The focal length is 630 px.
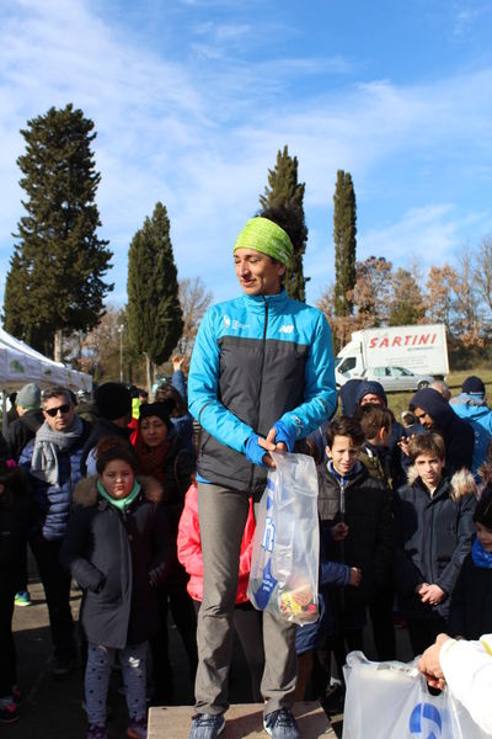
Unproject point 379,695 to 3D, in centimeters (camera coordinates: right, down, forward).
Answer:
(40, 96, 186)

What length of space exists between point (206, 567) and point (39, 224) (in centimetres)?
3610

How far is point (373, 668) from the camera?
189cm

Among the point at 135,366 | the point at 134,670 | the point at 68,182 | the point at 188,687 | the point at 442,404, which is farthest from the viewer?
the point at 135,366

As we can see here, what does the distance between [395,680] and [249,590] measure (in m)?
0.81

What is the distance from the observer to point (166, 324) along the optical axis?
45688 mm

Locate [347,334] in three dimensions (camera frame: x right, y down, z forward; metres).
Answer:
(7.21, -2.49, 44.66)

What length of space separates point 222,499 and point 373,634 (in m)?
2.45

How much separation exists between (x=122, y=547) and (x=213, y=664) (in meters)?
0.94

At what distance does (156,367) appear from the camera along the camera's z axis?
1901 inches

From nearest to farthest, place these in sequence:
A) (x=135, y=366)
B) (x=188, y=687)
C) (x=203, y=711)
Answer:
(x=203, y=711) < (x=188, y=687) < (x=135, y=366)

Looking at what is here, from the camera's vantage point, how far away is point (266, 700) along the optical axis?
2629mm

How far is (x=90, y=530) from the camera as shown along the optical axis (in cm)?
331

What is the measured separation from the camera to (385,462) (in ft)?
14.5

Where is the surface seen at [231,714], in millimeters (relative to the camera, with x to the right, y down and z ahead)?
(-60, 1475, 2686)

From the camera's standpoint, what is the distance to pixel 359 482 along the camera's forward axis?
12.0 ft

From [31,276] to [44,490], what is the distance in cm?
3361

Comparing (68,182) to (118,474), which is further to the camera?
(68,182)

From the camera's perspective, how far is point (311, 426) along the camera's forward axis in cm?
255

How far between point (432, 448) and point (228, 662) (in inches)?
71.6

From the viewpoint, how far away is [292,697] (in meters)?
2.57

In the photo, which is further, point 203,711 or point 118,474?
point 118,474

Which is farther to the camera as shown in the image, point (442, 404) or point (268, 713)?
point (442, 404)
